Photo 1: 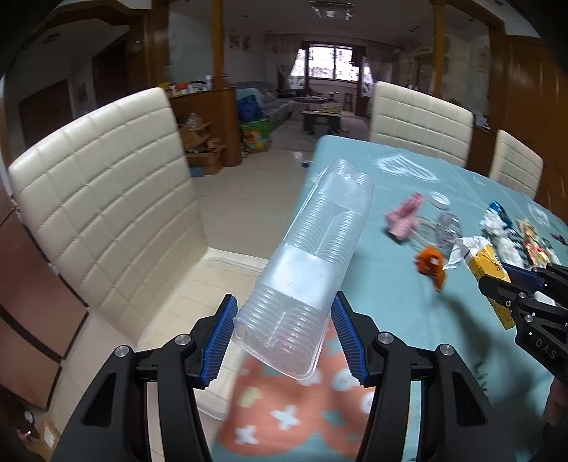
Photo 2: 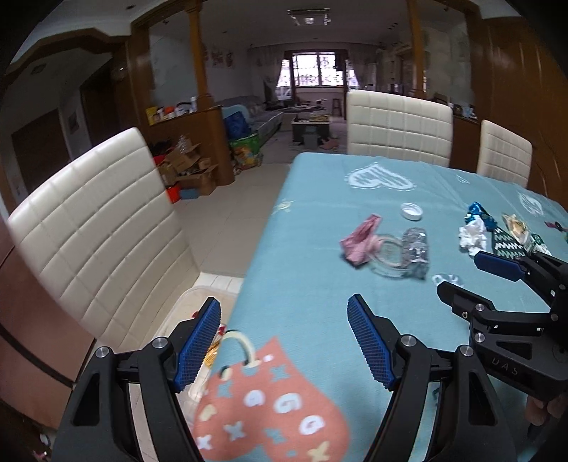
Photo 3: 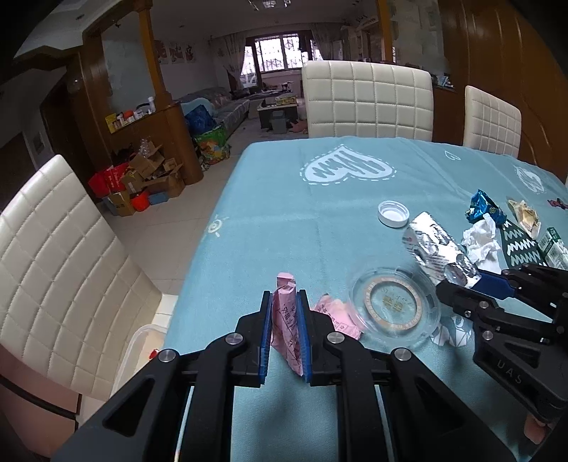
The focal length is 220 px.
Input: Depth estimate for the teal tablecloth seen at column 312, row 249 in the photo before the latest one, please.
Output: That's 293 mm.
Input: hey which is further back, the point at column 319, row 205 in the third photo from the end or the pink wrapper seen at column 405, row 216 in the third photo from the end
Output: The pink wrapper seen at column 405, row 216 in the third photo from the end is more distant.
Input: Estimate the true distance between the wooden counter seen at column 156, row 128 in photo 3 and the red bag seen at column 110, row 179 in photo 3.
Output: Looks like 699 mm.
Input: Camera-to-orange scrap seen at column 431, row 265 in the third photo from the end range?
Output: Close to 196 mm.
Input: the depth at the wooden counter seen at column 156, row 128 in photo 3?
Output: Approximately 1612 mm.
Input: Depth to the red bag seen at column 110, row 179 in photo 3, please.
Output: Roughly 1615 mm.
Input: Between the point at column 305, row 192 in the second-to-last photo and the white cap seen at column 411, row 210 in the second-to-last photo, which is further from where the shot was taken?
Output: The point at column 305, row 192 in the second-to-last photo, I'd say.
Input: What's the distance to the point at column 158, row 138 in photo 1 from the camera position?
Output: Close to 377 mm.
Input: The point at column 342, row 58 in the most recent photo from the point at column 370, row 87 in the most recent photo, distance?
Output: I get 5029 mm.
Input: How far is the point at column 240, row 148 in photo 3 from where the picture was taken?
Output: Roughly 2589 mm from the viewpoint.
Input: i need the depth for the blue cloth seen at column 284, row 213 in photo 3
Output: It's roughly 278 mm from the lens.
